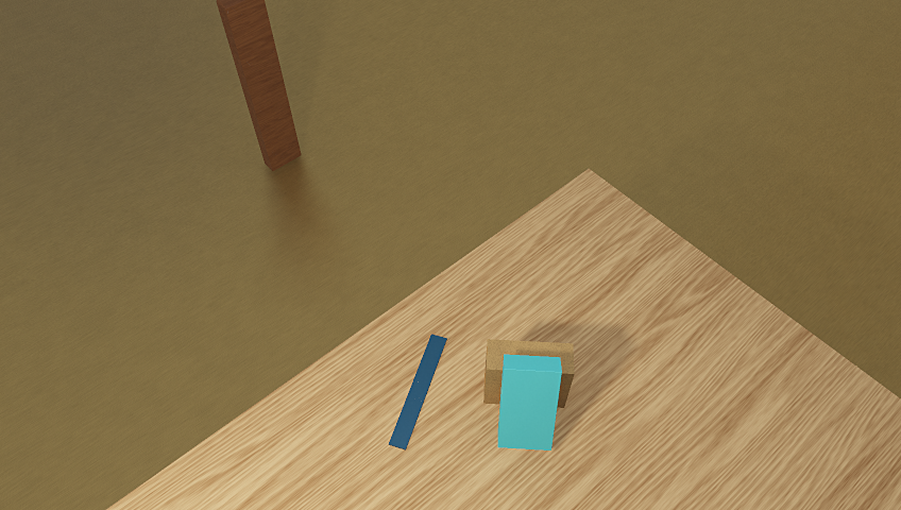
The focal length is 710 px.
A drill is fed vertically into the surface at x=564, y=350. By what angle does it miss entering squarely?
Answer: Around 0 degrees.
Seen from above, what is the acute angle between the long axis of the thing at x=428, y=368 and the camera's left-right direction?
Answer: Around 72 degrees.
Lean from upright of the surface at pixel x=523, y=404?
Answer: Around 22 degrees.
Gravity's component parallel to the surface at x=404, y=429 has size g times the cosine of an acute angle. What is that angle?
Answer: Around 90 degrees.
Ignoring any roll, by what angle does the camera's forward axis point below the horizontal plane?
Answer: Around 53 degrees.
